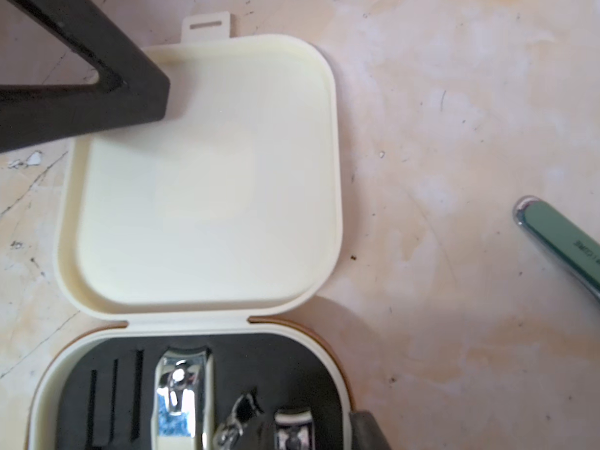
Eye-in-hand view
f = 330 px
As pictured, are the gripper fingers to the right or the left of the large clipper at pixel x=180, y=424? Return JSON.
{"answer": "right"}
Tell me: left or right, which way does the open cream case at pixel x=205, y=170 have to move in this photo to be in line with the gripper? Return JSON.
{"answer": "right"}
For the large clipper at pixel x=180, y=424 to reach the open cream case at pixel x=205, y=170, which vertical direction in the image does it need to move? Return JSON.
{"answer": "up"}
